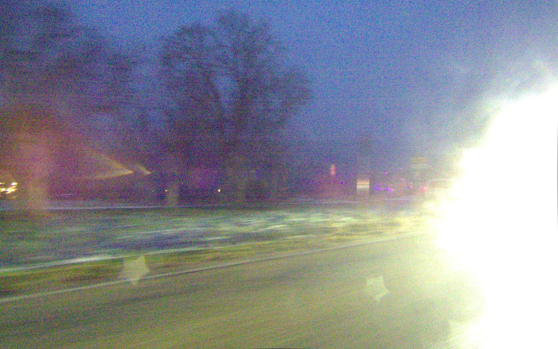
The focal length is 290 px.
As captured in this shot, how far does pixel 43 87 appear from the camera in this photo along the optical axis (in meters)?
11.2

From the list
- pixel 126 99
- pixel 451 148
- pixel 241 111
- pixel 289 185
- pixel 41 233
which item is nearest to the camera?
pixel 41 233

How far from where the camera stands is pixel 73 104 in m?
11.4

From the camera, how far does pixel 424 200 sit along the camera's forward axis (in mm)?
16278

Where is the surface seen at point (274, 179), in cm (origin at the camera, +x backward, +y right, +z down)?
(-2104, -52, 18)

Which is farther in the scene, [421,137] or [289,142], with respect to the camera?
[289,142]

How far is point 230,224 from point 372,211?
21.2 ft

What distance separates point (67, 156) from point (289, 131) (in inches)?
770

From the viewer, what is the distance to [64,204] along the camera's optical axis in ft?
48.5

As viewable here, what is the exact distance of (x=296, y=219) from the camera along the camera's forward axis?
944 cm

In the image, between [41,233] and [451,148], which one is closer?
[41,233]

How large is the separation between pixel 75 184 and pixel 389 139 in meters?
62.4

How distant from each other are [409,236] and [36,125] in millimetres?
14031

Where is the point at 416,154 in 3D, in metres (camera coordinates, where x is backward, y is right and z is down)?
(-14.84, 7.03, -1.10)

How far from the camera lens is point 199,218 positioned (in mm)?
9582

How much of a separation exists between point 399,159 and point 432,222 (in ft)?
22.3

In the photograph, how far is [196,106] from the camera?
11.7 meters

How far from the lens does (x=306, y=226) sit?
26.6ft

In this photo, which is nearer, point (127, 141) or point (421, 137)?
point (421, 137)

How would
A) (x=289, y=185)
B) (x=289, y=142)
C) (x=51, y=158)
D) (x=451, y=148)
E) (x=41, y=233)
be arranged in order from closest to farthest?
(x=41, y=233)
(x=51, y=158)
(x=451, y=148)
(x=289, y=142)
(x=289, y=185)

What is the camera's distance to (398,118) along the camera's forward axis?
15.1 meters

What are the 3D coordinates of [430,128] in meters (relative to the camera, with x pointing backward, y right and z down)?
(-14.42, 7.54, -2.33)

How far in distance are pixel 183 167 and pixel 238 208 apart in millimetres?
13840
